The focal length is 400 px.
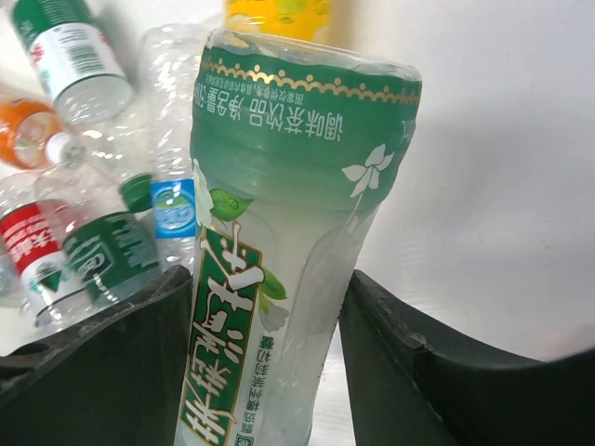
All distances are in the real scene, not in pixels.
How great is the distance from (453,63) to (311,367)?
213mm

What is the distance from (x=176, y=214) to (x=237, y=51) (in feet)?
0.630

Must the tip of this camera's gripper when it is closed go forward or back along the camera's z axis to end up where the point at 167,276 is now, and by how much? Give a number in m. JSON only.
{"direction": "back", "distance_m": 0.026}

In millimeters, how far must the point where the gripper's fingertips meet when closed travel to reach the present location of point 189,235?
131

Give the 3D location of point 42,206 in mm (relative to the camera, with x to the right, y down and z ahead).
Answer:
(-221, -14, 332)

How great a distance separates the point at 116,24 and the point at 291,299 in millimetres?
348

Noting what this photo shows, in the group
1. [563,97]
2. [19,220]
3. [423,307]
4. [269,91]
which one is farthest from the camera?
[19,220]

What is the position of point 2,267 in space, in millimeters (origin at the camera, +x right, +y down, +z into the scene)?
(-272, 41, 350)

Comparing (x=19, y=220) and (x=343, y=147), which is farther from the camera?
(x=19, y=220)

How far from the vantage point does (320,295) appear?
112 mm

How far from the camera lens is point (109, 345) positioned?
72 millimetres

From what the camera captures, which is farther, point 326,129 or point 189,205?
point 189,205

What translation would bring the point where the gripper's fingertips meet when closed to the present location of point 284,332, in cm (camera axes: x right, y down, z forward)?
(0.8, 1.2, -3.9)

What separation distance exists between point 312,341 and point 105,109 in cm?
26.9

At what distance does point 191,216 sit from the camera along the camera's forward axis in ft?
0.862

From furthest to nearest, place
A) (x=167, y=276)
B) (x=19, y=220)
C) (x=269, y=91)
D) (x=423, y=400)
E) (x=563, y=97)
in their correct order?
(x=19, y=220), (x=563, y=97), (x=167, y=276), (x=269, y=91), (x=423, y=400)

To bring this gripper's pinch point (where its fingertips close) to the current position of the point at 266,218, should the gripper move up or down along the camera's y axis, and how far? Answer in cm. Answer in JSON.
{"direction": "up", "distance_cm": 1.9}

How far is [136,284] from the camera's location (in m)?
0.301

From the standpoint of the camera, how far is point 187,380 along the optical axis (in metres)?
0.119

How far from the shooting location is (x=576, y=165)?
0.233 m

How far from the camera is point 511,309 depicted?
0.821 feet

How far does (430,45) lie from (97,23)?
0.292m

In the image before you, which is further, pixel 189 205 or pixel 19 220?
pixel 19 220

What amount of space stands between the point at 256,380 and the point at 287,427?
0.075ft

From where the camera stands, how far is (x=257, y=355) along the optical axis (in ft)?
0.364

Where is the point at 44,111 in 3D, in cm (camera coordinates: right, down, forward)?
(-22.5, -9.9, 33.9)

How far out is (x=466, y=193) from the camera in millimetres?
254
